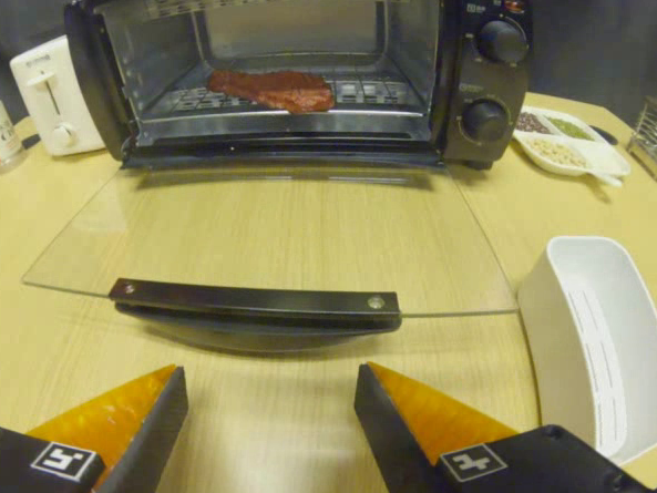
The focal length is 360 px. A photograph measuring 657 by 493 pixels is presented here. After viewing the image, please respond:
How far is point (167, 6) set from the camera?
0.23 m

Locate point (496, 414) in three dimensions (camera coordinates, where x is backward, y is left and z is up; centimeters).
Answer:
(-14.2, -8.7, -9.4)

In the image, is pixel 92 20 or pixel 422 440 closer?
pixel 422 440

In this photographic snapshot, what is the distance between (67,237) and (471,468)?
1.015 feet

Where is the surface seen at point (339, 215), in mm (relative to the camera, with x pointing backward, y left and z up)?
(-258, -8, 26)

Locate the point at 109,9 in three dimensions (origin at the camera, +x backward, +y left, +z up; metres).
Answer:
(-0.172, 0.159, 0.211)

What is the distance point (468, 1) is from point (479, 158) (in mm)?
148

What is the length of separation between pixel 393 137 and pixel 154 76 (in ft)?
0.75

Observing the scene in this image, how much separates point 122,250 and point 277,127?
0.16m

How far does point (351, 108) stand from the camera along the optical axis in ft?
0.90

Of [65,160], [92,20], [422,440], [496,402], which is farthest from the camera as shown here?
[65,160]

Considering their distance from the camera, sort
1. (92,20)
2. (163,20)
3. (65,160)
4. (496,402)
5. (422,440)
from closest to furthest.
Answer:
(422,440), (496,402), (92,20), (163,20), (65,160)

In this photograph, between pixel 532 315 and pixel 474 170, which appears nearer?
pixel 532 315

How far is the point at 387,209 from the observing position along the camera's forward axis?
264 millimetres

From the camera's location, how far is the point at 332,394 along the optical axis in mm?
156

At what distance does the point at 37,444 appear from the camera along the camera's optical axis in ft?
0.18

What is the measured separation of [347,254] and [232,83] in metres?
0.20

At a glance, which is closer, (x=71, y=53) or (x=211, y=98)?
(x=71, y=53)

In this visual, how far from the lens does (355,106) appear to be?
28.5cm

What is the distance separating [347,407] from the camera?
151 millimetres

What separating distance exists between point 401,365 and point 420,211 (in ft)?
0.46

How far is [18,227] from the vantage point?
0.24 meters

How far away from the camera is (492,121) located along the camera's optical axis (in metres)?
0.23
